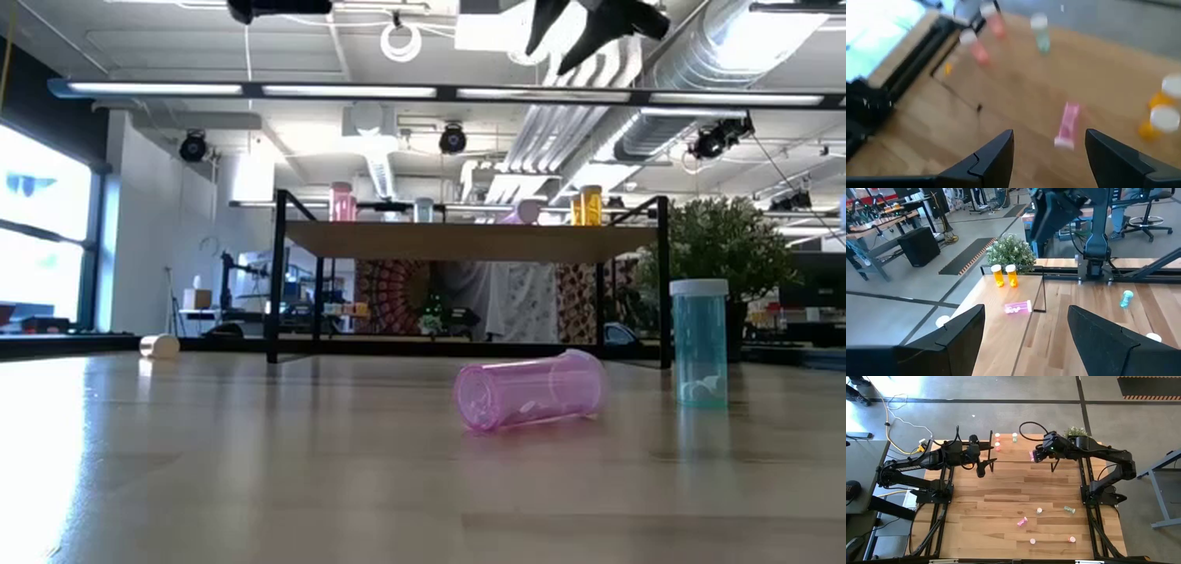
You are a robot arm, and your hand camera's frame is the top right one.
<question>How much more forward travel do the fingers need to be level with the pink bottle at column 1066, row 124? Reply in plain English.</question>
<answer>I'd say 149 mm.</answer>
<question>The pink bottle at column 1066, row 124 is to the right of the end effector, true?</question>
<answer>yes</answer>
